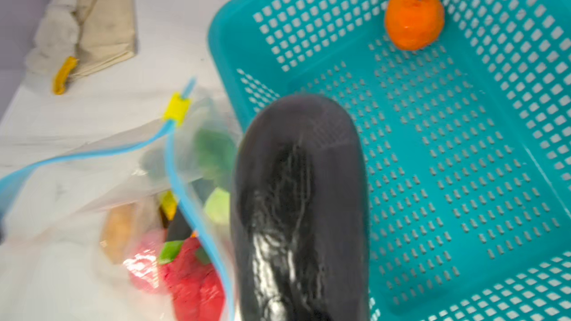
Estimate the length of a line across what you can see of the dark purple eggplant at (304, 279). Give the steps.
Actual size ≈ 3.5 cm
Edges: (237, 283), (368, 277)
Size in pixels = √((368 − 237)² + (283 − 277)²) = 131 px
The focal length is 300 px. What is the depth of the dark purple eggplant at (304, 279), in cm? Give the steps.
Distance = focal length × actual size ÷ size in pixels = 300 × 3.5 ÷ 131 = 8.0 cm
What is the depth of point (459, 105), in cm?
31.8
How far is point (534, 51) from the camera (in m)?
0.251
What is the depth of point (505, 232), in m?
0.290
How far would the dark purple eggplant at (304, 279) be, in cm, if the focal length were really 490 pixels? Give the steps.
Distance = focal length × actual size ÷ size in pixels = 490 × 3.5 ÷ 131 = 13.1 cm
